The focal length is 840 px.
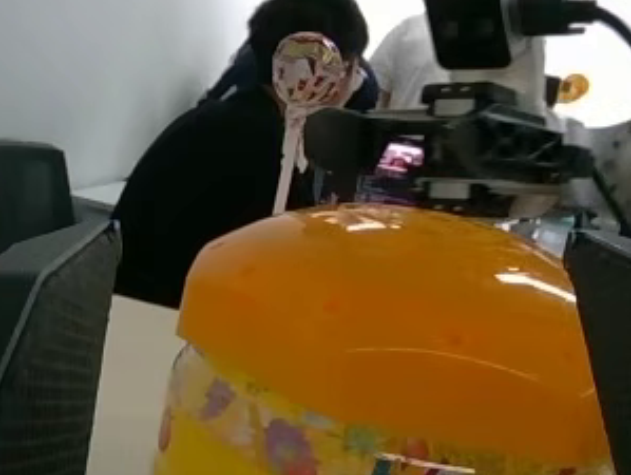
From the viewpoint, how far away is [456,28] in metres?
0.376

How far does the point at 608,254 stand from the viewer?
0.096 m

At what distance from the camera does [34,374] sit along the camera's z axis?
0.231 feet

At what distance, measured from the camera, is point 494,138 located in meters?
0.326

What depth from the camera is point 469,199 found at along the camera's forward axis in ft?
1.106

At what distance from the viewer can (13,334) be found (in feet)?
0.224

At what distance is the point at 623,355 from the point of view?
90mm
